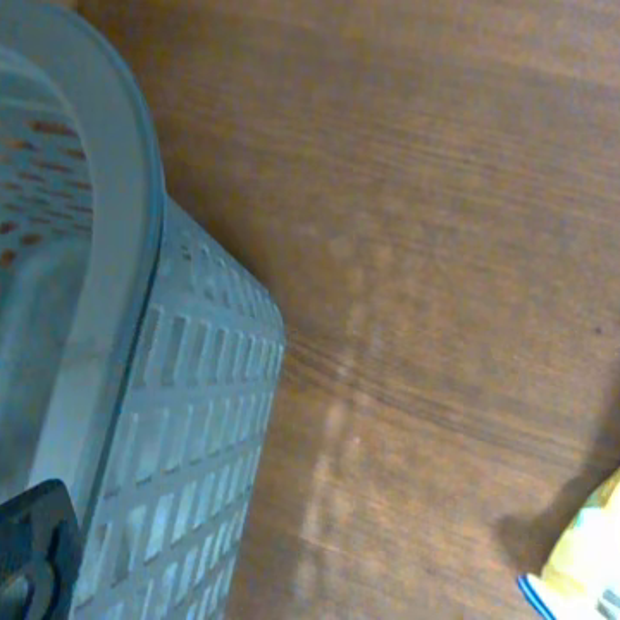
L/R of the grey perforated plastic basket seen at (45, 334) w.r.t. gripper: left
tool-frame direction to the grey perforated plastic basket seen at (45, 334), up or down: down
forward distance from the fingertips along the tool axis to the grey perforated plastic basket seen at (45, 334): 31.1 centimeters
